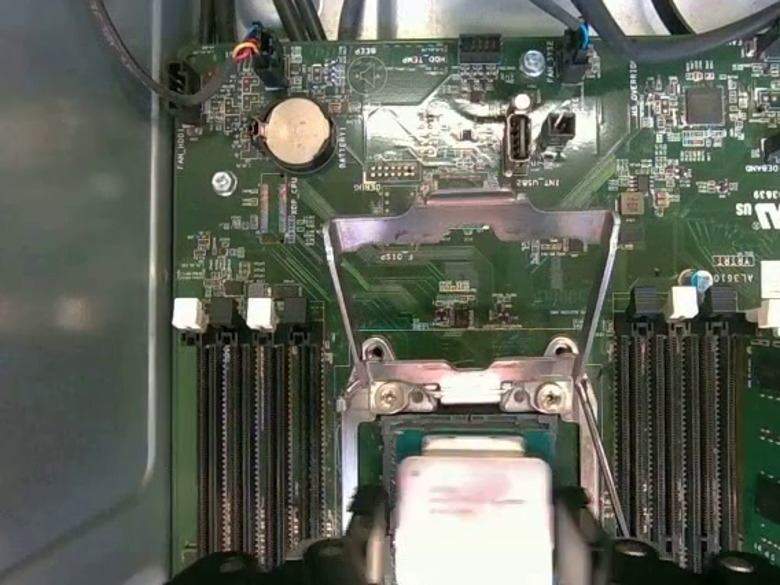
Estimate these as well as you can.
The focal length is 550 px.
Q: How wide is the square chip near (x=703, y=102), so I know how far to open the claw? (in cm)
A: Maybe 1.1cm.
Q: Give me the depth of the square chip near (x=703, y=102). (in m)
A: It's roughly 0.163m from the lens.
